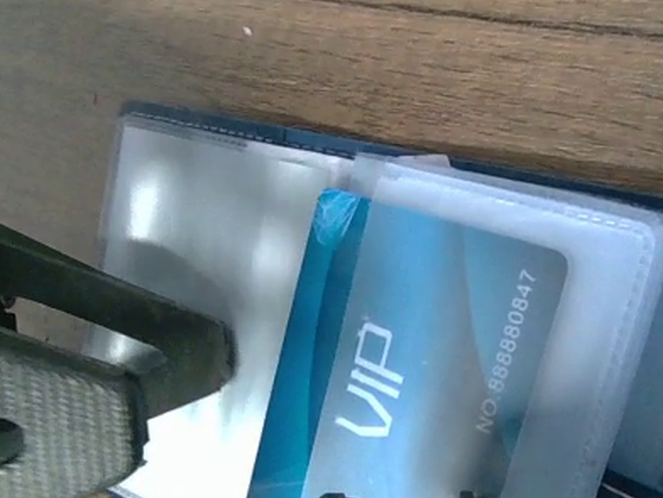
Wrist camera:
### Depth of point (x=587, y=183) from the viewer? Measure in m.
0.110 m.

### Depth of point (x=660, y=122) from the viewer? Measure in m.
0.105 m.

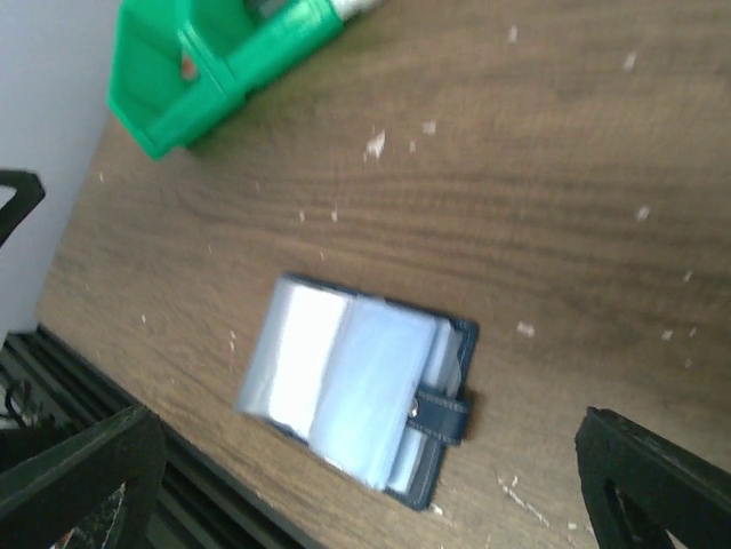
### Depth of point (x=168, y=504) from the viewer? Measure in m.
0.347 m.

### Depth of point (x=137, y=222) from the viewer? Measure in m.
0.496 m.

